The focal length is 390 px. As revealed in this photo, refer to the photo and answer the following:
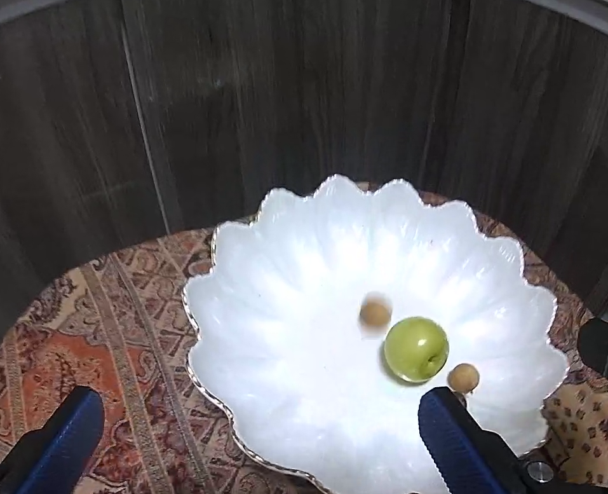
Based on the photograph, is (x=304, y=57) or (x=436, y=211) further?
(x=304, y=57)

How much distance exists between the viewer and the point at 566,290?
1.186 feet

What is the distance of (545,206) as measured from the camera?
0.45 m

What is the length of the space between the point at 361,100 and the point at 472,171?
20.5 centimetres

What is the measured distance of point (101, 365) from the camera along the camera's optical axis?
281mm

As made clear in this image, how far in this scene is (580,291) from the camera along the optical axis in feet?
1.42

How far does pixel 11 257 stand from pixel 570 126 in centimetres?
69.7

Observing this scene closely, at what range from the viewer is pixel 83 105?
1.098ft

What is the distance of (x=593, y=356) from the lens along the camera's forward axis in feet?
0.38

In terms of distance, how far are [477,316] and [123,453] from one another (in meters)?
0.31

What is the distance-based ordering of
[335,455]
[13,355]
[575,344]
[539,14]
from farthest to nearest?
[539,14], [575,344], [13,355], [335,455]

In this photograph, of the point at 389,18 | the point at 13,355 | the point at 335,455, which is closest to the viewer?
the point at 335,455

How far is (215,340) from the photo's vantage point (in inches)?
10.11

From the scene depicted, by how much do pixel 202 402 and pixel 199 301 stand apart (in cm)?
7.8

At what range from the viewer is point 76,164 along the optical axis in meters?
0.37

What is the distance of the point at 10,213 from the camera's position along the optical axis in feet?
1.15

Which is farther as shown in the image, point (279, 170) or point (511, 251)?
point (279, 170)

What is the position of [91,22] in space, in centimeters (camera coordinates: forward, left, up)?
(28.7, 19.2, 21.9)

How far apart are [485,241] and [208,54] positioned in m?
0.33

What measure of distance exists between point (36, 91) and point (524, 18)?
1.827ft

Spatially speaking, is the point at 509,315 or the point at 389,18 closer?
the point at 509,315

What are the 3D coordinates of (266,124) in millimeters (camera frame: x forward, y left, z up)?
(465, 44, 151)

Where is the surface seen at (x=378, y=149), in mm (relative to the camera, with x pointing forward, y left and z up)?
(586, -117, 150)
